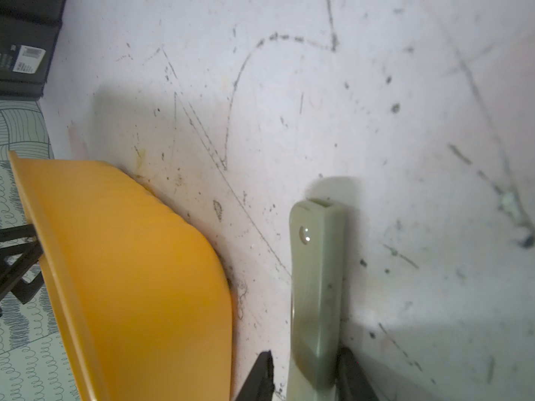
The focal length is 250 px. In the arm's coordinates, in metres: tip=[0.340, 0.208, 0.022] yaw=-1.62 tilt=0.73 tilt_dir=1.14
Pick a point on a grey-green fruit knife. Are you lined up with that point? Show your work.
Grey-green fruit knife: at (315, 293)
Spot straight below the gripper: (303, 366)
Error right in the picture ≈ 0.007 m
Error up in the picture ≈ 0.029 m
Picture right, in the arm's axes = (cos(yaw), sin(yaw)) = (cos(-1.62), sin(-1.62)) = (-0.049, -0.999)
Picture up, in the arm's axes = (-sin(yaw), cos(yaw)) = (0.999, -0.049)
Move = error right × picture right + error up × picture up = 0.007 × (-0.049, -0.999) + 0.029 × (0.999, -0.049) = (0.029, -0.008) m
New position = tip + move = (0.340, 0.208) + (0.029, -0.008) = (0.369, 0.200) m
Distance to move = √(0.029² + (-0.008)²) = 0.030 m
Lined up (within 0.02 m)? 0.030 ≥ 0.02, so no
